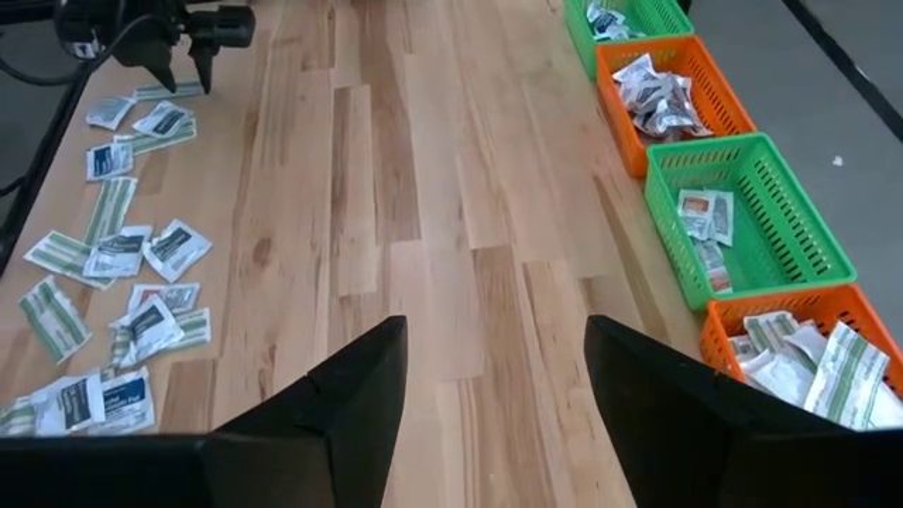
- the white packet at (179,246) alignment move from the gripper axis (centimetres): left: 28, down: 9
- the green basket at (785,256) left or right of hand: right
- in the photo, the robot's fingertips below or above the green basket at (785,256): below
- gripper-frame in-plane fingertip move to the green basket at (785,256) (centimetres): right: 27, down: 8
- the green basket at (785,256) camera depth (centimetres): 39
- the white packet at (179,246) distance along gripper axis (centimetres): 32
